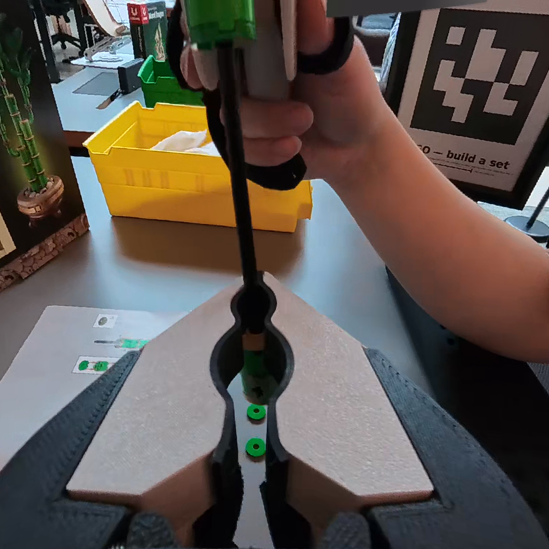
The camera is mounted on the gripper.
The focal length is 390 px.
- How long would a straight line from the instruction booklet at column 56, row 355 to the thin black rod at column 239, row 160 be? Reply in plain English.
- The 3D distance between the instruction booklet at column 56, row 355 and the thin black rod at column 239, row 160 comes to 31.5 cm.
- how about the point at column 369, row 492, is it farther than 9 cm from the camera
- No.
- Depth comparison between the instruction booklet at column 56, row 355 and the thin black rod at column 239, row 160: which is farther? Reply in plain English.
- Checking the instruction booklet at column 56, row 355 against the thin black rod at column 239, row 160, the farther from the camera turns out to be the instruction booklet.
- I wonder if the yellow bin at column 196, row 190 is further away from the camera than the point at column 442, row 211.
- Yes.
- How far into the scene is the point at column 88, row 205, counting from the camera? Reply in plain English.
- From the viewpoint of this photo, the point at column 88, row 205 is 57.4 cm away.
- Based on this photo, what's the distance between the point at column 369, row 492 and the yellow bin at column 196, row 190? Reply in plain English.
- The actual distance between the point at column 369, row 492 and the yellow bin at column 196, row 190 is close to 49.6 cm.
